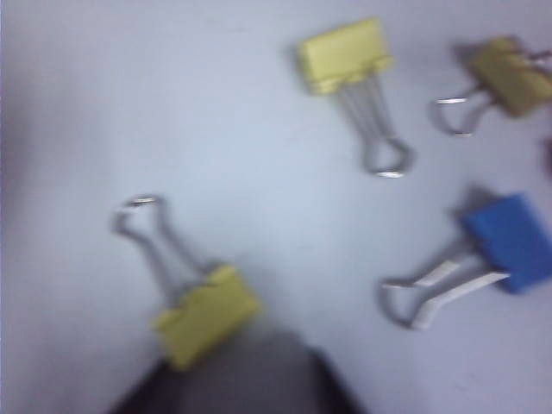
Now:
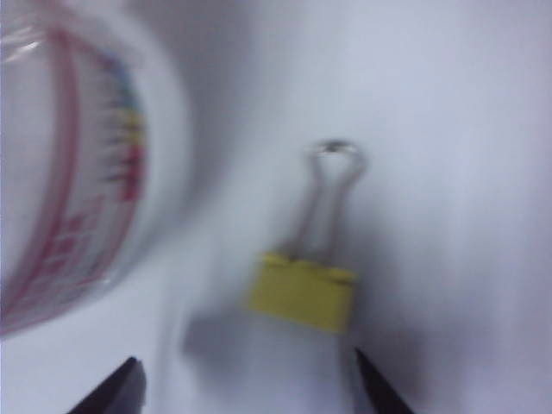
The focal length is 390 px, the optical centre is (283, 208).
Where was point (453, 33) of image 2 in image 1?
[172, 57]
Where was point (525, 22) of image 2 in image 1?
[227, 40]
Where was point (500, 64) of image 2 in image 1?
[216, 74]
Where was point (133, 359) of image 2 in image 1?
on the gripper
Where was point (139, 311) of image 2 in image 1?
out of view
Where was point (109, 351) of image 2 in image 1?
out of view
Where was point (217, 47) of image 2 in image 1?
out of view
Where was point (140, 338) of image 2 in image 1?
out of view
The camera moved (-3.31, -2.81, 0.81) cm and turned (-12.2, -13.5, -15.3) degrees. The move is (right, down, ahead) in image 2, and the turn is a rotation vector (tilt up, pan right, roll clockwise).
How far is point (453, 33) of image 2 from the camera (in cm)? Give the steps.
In image 1: (172, 57)
Lens distortion: small
Corrected for the turn = (172, 57) rotated by (12.2, 13.5, 15.3) degrees = (318, -57)
Disparity in x = 318 - 453 = -135 px
Pixels from centre = 318 - 283 = 35 px
Depth = (focal length * move right - pixels from centre * move ahead) / disparity = (390 * (-3.31) - 35 * 0.81) / (-135) = (-1290.9 - 28.35) / (-135) = -1319.25 / (-135) = 9.8 cm
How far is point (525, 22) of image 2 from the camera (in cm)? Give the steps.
In image 1: (227, 40)
Lens distortion: small
Corrected for the turn = (227, 40) rotated by (12.2, 13.5, 15.3) degrees = (382, -69)
Disparity in x = 382 - 525 = -143 px
Pixels from centre = 382 - 283 = 99 px
Depth = (focal length * move right - pixels from centre * move ahead) / disparity = (390 * (-3.31) - 99 * 0.81) / (-143) = (-1290.9 - 80.19) / (-143) = -1371.09 / (-143) = 9.6 cm
